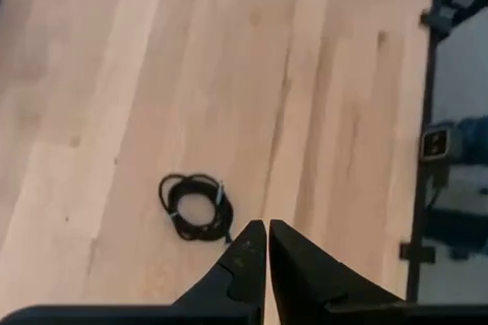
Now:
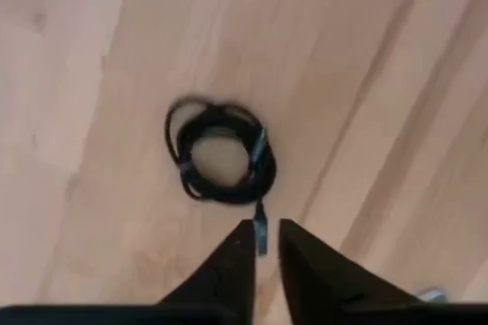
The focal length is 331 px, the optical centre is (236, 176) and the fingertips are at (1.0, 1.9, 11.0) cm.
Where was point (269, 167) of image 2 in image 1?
[228, 209]
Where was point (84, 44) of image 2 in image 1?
[103, 151]
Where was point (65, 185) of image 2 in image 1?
[89, 247]
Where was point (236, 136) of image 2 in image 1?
[204, 194]
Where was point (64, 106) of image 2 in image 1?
[89, 191]
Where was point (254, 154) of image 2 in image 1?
[217, 199]
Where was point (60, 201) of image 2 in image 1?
[85, 260]
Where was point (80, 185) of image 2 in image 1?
[99, 245]
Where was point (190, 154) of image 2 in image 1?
[177, 208]
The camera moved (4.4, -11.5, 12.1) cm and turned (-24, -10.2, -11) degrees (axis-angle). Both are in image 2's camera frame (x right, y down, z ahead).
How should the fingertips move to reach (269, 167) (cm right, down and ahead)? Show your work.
Match in image 1: (228, 209)
Lens distortion: small
With the camera's turn undone = (228, 209) rotated by (24, 10.2, 11) degrees = (296, 70)
Parallax in y = 70 - 167 = -97 px
Pixels from centre = 70 - 176 = -106 px
Depth = (focal length * move down - pixels from centre * move ahead) / parallax = (331 * (-11.5) - (-106) * 12.1) / (-97) = (-3806.5 - (-1282.6)) / (-97) = -2523.9 / (-97) = 26.0 cm
Right of the camera = (x - centre x) * depth / focal length = (269 - 236) * 26.0 / 331 = 2.6 cm
Down from the camera = (y - centre y) * depth / focal length = (167 - 176) * 26.0 / 331 = -0.7 cm
Offset = (right, down, depth) - fingertips = (2.6, -0.7, 26.0) - (1.0, 1.9, 11.0) = (1.6, -2.6, 15.0) cm
Would the fingertips close on that exact spot? no
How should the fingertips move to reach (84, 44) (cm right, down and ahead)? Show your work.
Match in image 1: (103, 151)
Lens distortion: small
With the camera's turn undone = (103, 151) rotated by (24, 10.2, 11) degrees = (176, -19)
Parallax in x = 176 - 84 = 92 px
Pixels from centre = 176 - 236 = -60 px
Depth = (focal length * move right - pixels from centre * move ahead) / parallax = (331 * 4.4 - (-60) * 12.1) / 92 = (1456.4 - (-726)) / 92 = 2182.4 / 92 = 23.7 cm
Right of the camera: about -11.0 cm
Down from the camera: about -9.7 cm
Offset = (right, down, depth) - fingertips = (-11.0, -9.7, 23.7) - (1.0, 1.9, 11.0) = (-12.0, -11.6, 12.7) cm
Would the fingertips close on that exact spot? no
